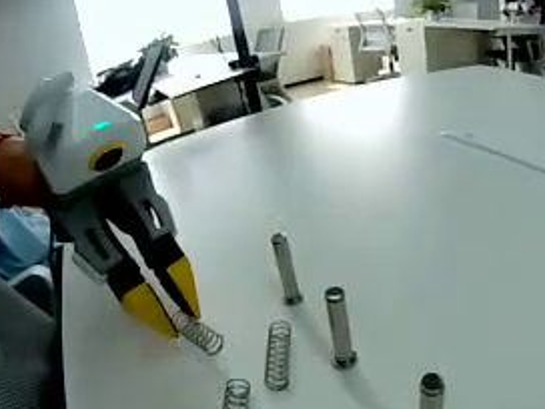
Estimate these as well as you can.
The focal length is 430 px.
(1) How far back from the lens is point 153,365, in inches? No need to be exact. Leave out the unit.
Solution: 12
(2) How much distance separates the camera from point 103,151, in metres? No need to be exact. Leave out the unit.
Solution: 0.26
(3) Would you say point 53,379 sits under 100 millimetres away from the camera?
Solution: nope
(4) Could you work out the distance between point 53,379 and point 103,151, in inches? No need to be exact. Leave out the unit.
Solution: 8
